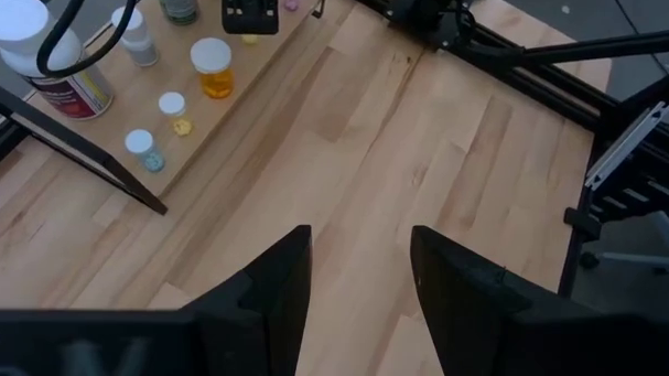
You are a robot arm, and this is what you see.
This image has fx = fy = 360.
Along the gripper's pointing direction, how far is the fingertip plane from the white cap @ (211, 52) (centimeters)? 33.9
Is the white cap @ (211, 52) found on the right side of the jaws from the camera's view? No
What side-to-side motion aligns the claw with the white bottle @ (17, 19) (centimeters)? 28.9 to the left
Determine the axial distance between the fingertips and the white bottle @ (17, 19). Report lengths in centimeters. 24.3
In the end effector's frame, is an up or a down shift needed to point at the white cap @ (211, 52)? up
